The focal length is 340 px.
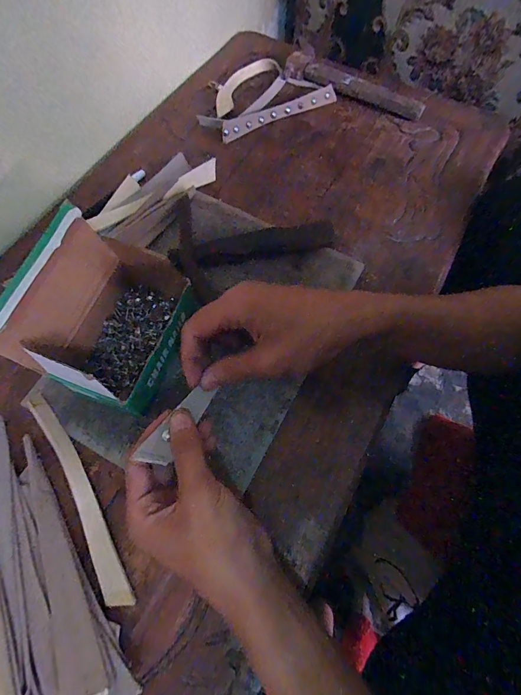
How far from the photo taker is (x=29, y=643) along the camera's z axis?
0.24 m

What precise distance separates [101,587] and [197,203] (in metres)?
0.39

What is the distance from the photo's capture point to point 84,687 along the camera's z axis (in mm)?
224

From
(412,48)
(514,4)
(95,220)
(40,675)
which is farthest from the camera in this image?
(412,48)

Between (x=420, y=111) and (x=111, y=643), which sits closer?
(x=111, y=643)

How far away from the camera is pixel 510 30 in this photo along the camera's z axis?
0.45 m

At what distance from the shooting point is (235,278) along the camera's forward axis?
365 millimetres

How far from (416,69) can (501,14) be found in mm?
121

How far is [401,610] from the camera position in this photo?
51.7 cm

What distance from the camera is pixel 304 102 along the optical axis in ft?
1.63

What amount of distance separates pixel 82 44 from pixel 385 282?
0.42m

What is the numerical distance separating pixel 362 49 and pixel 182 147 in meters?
0.37

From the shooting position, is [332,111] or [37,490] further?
[332,111]

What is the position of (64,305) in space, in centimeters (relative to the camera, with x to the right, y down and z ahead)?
(-15.4, -3.3, 27.0)

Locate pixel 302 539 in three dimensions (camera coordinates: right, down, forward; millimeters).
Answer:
(36, 163, 293)

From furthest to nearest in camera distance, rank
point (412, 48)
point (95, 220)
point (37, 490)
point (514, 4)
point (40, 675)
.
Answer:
point (412, 48), point (514, 4), point (95, 220), point (37, 490), point (40, 675)

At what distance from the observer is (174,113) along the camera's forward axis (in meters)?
0.49

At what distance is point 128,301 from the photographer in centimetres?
33.5

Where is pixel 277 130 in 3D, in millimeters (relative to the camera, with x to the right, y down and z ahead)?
(24, -304, 483)

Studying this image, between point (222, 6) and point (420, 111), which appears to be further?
point (222, 6)

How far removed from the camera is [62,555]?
0.27 meters

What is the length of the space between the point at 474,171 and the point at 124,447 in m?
0.54

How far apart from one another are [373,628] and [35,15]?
0.86 metres
